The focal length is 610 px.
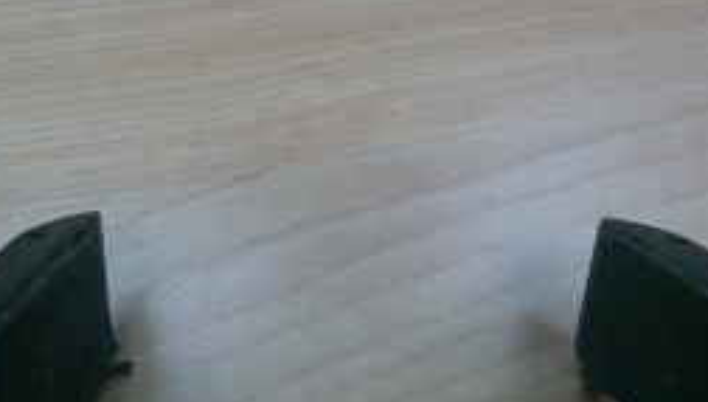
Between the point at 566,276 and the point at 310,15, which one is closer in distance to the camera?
the point at 566,276

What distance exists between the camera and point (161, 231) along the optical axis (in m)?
0.11

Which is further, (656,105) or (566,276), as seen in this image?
(656,105)

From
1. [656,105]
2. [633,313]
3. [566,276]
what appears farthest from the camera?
[656,105]

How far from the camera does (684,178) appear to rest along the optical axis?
12.4 cm

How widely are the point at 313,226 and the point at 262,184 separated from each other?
0.01 m

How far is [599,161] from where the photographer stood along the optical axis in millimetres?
124

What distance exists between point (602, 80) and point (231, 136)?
0.257 feet

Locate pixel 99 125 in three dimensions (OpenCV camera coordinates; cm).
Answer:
(-5.1, -1.5, 11.8)

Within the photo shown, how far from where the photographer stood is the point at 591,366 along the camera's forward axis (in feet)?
0.33

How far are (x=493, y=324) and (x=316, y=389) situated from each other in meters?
0.03

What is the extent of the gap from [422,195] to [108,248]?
0.06 metres

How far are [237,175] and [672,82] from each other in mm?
93

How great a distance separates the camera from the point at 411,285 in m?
0.11

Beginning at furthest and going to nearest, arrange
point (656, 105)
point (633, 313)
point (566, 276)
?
point (656, 105)
point (566, 276)
point (633, 313)

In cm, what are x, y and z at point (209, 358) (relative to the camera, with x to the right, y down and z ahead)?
(-2.4, 2.6, 9.7)

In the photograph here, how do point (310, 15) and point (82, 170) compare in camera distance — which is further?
point (310, 15)

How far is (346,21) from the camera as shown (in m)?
0.14

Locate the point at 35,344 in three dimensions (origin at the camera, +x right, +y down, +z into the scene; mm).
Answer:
(-36, 16, 64)

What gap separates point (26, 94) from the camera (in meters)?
0.12

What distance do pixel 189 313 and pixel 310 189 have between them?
32 millimetres

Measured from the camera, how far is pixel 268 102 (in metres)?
0.12

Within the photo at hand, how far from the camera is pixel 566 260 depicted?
0.370ft
